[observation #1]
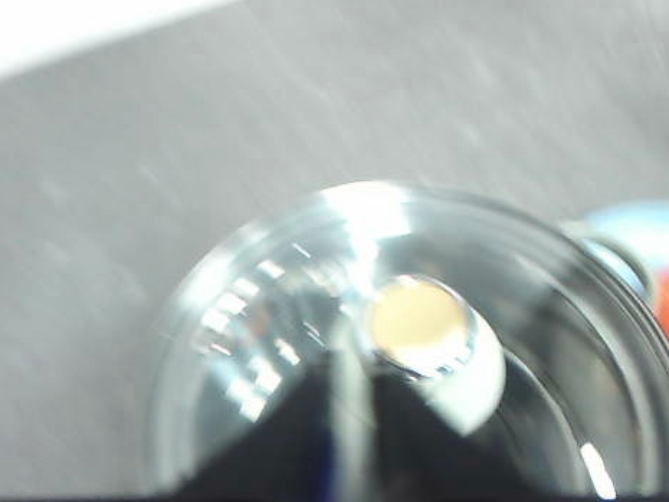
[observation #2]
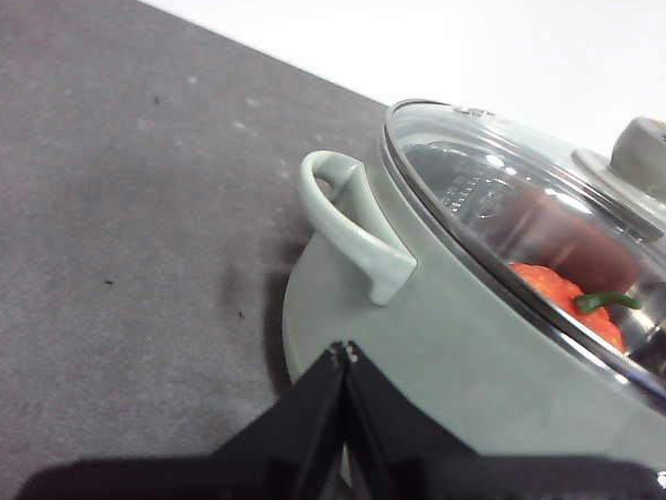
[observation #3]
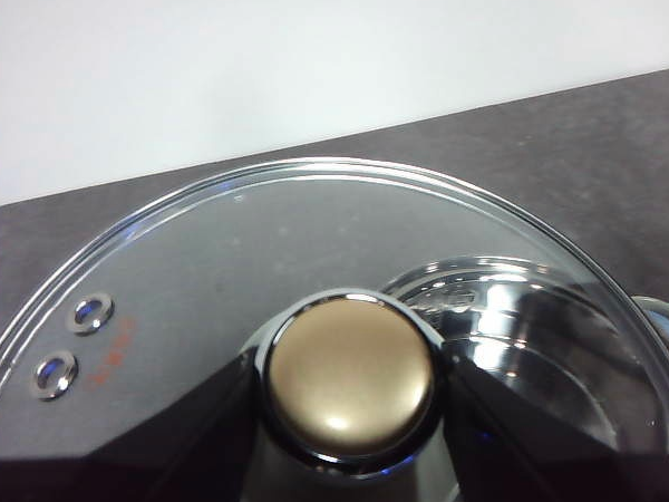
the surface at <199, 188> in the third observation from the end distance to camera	57.3cm
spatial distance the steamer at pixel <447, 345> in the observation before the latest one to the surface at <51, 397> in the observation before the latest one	16.6cm
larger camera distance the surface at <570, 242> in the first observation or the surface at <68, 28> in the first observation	the surface at <68, 28> in the first observation
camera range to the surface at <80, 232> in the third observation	73.3cm
